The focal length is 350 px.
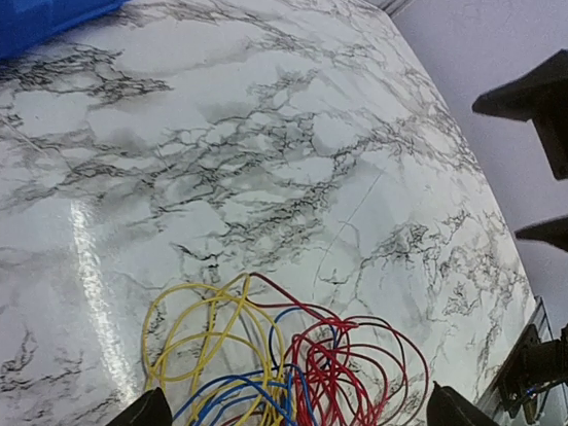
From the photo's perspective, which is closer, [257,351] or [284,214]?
[257,351]

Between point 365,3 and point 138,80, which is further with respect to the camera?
point 365,3

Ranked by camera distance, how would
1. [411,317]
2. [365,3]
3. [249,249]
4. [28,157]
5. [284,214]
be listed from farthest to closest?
[365,3] → [411,317] → [284,214] → [249,249] → [28,157]

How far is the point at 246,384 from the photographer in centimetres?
19.1

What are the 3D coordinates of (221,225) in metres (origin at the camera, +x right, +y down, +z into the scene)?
(-0.043, 0.009, 0.236)

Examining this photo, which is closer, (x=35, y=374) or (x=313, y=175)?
(x=35, y=374)

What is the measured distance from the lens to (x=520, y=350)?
40.1 centimetres

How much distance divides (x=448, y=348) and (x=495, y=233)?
280 mm

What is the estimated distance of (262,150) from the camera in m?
0.286

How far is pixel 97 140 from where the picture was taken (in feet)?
0.685

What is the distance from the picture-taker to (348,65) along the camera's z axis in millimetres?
440

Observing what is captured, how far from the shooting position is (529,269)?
57.6 cm

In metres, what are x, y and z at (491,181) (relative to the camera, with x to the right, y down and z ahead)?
(0.420, -0.068, 0.618)

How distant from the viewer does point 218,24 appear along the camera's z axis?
33.0 cm

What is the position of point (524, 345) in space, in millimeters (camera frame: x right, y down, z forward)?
(365, 197, 413)

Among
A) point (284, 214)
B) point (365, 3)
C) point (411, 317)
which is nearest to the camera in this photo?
point (284, 214)

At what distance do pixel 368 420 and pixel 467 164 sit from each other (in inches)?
18.77

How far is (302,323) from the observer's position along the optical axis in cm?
23.7

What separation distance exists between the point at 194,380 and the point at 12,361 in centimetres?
10.5

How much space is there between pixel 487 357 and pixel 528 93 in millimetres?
329

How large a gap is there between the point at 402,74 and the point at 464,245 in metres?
0.311

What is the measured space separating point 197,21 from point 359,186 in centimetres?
23.9

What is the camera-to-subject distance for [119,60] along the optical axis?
244mm
